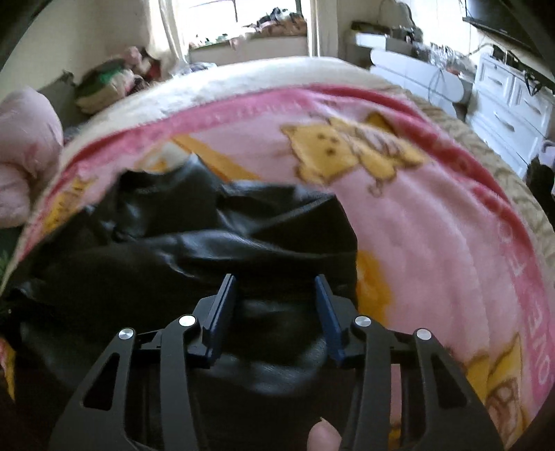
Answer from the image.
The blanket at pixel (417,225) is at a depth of 7 inches.
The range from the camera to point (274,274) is 5 inches.
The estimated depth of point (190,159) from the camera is 9 inches.
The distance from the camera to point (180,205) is 7 inches.
